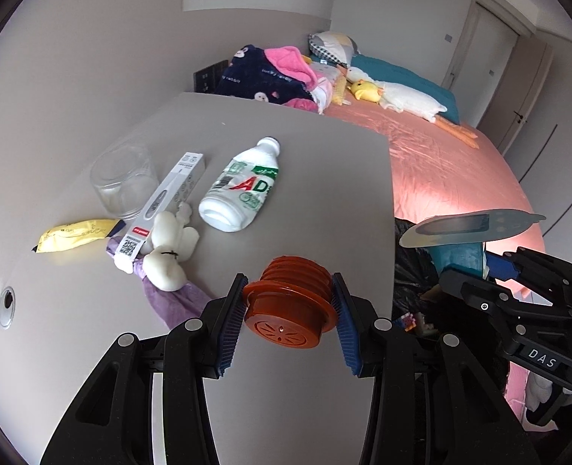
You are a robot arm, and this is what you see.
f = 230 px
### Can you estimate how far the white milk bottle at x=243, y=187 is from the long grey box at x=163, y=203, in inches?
3.5

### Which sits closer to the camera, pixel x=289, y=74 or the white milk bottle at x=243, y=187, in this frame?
white milk bottle at x=243, y=187

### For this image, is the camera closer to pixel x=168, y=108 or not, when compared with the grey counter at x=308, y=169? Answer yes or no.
No.

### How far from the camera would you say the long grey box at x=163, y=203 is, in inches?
8.9

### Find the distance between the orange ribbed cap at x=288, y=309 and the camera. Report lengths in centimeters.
8.8

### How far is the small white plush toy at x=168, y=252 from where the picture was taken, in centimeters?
18.1

